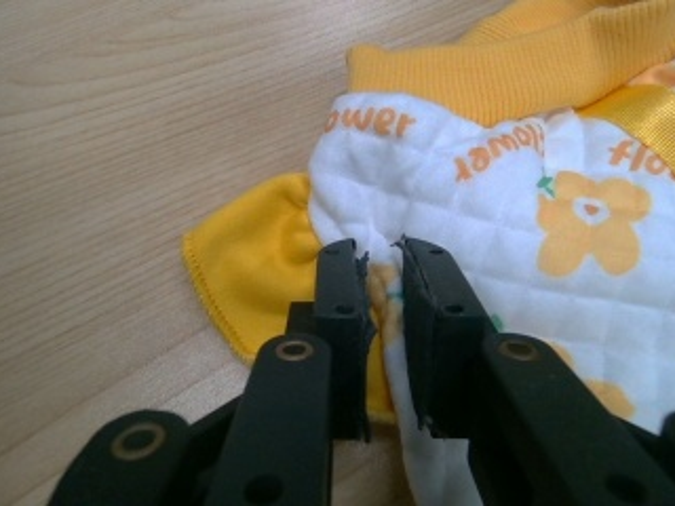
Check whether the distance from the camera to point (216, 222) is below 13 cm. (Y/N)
Y
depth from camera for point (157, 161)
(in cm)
13.1 cm
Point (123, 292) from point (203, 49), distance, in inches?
3.3 in
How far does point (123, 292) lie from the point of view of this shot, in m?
0.115 m
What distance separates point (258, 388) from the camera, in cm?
6.2 cm
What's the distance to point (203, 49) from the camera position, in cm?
14.9 cm
